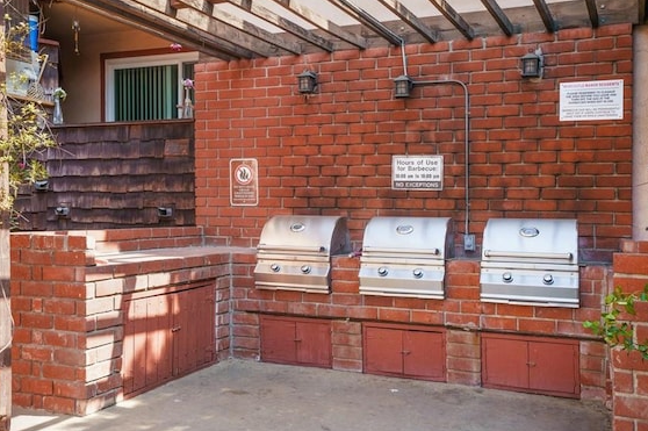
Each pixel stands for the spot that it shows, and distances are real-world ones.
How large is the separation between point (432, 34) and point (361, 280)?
194 centimetres

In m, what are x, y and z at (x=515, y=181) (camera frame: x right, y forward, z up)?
(1.42, 4.84, 0.25)

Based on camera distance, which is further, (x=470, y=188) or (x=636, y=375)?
(x=470, y=188)

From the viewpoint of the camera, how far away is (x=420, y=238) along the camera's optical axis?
182 inches

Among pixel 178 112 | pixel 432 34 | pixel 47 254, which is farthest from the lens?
pixel 178 112

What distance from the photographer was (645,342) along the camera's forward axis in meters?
2.68

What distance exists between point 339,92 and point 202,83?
53.1 inches

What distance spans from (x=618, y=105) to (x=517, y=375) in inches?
79.2

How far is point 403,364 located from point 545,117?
2.08 m

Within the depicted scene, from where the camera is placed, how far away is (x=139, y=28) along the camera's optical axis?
4.55 m

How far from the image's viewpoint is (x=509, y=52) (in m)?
4.85

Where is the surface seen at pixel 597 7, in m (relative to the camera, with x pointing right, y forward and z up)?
(1.93, 4.59, 1.47)

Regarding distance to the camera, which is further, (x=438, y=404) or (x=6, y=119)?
(x=438, y=404)

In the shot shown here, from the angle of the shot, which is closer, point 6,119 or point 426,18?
point 6,119

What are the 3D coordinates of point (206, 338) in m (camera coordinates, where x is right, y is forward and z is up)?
(-0.92, 5.07, -0.96)

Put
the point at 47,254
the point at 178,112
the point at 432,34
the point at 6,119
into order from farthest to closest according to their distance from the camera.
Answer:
the point at 178,112
the point at 432,34
the point at 47,254
the point at 6,119

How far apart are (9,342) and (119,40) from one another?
5.31 metres

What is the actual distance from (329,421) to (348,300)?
4.03ft

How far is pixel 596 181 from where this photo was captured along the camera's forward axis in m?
4.62

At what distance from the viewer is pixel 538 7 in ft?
13.7

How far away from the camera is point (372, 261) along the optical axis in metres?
4.74

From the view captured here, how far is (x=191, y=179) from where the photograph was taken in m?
6.09

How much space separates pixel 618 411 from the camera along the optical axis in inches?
109
